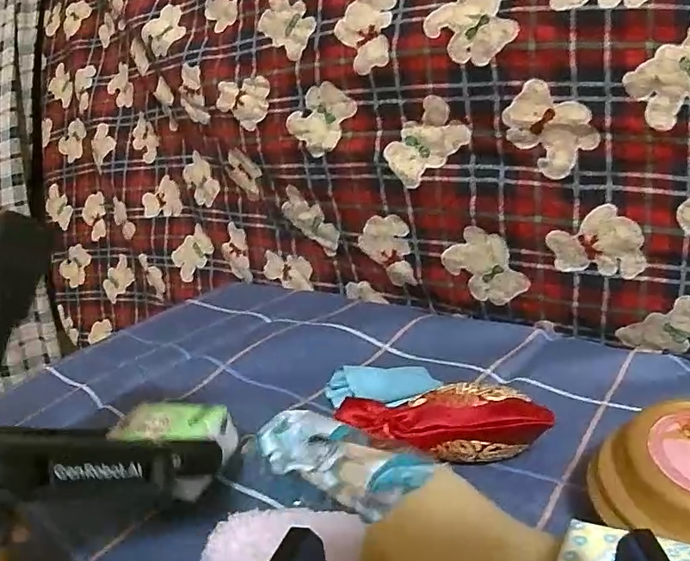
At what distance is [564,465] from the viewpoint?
25.7cm

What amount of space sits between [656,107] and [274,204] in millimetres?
388

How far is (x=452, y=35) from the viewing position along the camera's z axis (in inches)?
14.96

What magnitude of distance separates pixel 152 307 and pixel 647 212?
68.9 cm

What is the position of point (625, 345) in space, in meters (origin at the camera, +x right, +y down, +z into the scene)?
(0.227, 0.047, 0.385)

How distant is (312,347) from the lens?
42.7 centimetres

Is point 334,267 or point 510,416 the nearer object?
point 510,416

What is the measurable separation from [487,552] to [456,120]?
0.340 meters

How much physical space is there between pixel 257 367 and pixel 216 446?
16.0 centimetres

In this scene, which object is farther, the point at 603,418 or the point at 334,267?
the point at 334,267

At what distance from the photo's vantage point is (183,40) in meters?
0.563

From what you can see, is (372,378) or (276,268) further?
(276,268)

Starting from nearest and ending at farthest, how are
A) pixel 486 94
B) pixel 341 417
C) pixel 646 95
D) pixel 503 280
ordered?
pixel 341 417 < pixel 646 95 < pixel 486 94 < pixel 503 280

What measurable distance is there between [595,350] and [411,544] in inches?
11.92

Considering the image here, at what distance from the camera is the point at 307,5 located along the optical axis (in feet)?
1.494

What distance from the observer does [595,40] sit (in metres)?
0.319

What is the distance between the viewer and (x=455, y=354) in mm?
397

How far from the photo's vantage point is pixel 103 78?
2.431ft

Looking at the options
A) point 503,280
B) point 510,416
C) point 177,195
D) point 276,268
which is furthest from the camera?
point 177,195

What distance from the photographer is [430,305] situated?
0.493 meters

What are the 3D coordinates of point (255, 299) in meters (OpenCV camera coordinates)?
(-0.098, 0.018, 0.574)

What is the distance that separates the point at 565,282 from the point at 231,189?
0.404 metres

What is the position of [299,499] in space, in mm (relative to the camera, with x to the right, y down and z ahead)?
(-26, 108, 249)
